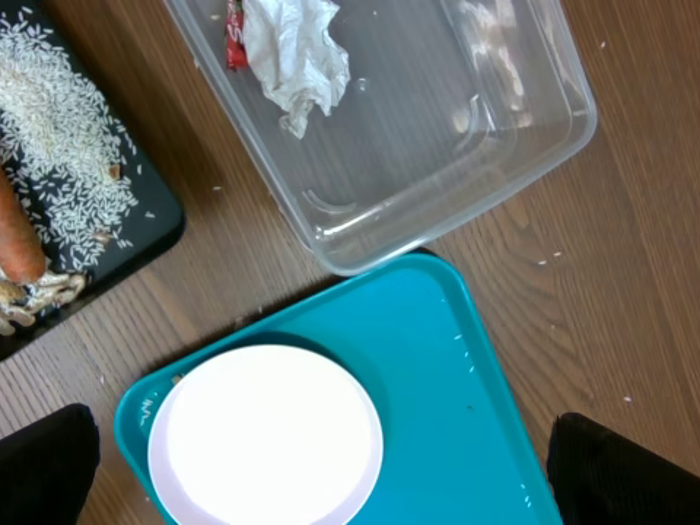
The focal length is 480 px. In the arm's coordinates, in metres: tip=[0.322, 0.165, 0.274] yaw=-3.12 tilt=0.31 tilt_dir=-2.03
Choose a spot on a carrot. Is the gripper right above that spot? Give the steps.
Carrot: pixel (10, 232)
Going straight down, the gripper lands at: (271, 244)
Gap right in the image: about -0.173 m
Gap up in the image: about 0.014 m
Image right, in the arm's axes = (cos(yaw), sin(yaw)) = (cos(-3.12), sin(-3.12)) = (-1.000, -0.022)
Image up, in the arm's axes = (-sin(yaw), cos(yaw)) = (0.022, -1.000)
Move = gap right * image right + gap up * image up = -0.173 * (-1.000, -0.022) + 0.014 * (0.022, -1.000) = (0.173, -0.010) m
Target = tip + move = (0.322, 0.165) + (0.173, -0.010) = (0.495, 0.155) m
Length of the move = sqrt(0.173^2 + (-0.010)^2) = 0.173 m
Lined up (within 0.02 m)? 0.173 >= 0.02, so no
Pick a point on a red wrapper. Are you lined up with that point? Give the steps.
Red wrapper: pixel (238, 63)
Going straight down, the gripper lands at: (271, 244)
Gap right in the image: about -0.022 m
Gap up in the image: about 0.127 m
Image right, in the arm's axes = (cos(yaw), sin(yaw)) = (cos(-3.12), sin(-3.12)) = (-1.000, -0.022)
Image up, in the arm's axes = (-sin(yaw), cos(yaw)) = (0.022, -1.000)
Move = gap right * image right + gap up * image up = -0.022 * (-1.000, -0.022) + 0.127 * (0.022, -1.000) = (0.025, -0.127) m
Target = tip + move = (0.322, 0.165) + (0.025, -0.127) = (0.347, 0.038) m
Length of the move = sqrt(0.025^2 + (-0.127)^2) = 0.129 m
Lined up (within 0.02 m)? 0.129 >= 0.02, so no
